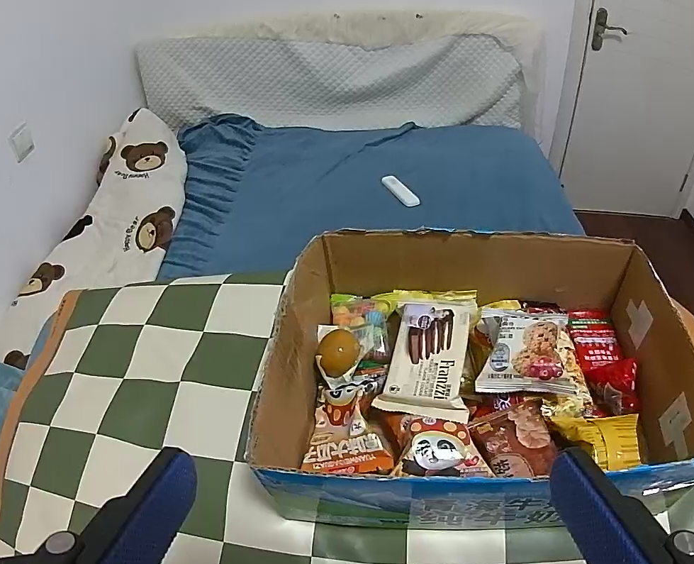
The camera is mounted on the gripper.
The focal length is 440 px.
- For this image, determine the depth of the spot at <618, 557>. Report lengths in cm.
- around 6.2 cm
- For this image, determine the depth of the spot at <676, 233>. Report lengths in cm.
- around 175.7 cm
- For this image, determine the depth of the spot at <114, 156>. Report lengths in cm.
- around 122.8 cm
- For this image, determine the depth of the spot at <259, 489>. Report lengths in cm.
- around 33.6 cm
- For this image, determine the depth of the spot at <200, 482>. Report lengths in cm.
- around 34.1 cm
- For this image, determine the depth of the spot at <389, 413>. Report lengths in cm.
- around 34.1 cm
